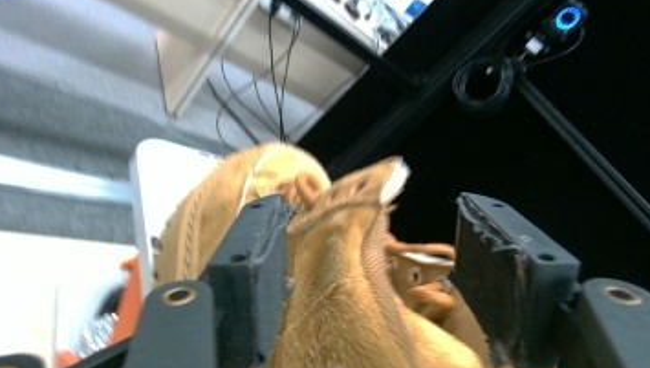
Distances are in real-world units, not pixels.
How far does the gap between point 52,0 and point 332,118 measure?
4.060 ft

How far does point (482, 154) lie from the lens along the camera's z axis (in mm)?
1075

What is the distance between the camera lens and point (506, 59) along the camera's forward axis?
1.023 m

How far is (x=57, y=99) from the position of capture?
1311mm

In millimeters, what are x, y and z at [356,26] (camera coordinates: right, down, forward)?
(121, -605, 1542)

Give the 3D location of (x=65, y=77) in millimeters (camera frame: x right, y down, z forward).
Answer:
(-886, -361, 1393)

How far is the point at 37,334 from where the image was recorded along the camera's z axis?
31.6cm

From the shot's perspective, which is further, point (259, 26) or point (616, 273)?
point (259, 26)

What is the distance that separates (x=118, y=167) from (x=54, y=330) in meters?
1.073

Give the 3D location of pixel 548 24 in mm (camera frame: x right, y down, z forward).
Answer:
(546, -389, 955)

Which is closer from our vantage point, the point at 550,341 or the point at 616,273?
the point at 550,341

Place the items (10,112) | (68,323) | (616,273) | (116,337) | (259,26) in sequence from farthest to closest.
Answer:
(259,26) > (10,112) > (616,273) > (68,323) > (116,337)

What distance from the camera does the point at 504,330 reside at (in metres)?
0.078

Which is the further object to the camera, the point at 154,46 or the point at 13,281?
the point at 154,46

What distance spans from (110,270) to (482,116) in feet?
3.193

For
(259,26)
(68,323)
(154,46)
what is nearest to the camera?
(68,323)

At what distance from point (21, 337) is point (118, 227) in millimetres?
903

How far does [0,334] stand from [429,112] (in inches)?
42.59

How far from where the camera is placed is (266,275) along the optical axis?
7.6 centimetres

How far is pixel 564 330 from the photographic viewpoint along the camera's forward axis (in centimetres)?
6.8

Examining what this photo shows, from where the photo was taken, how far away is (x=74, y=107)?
133.5 cm

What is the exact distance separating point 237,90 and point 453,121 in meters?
1.245

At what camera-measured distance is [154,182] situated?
264 mm
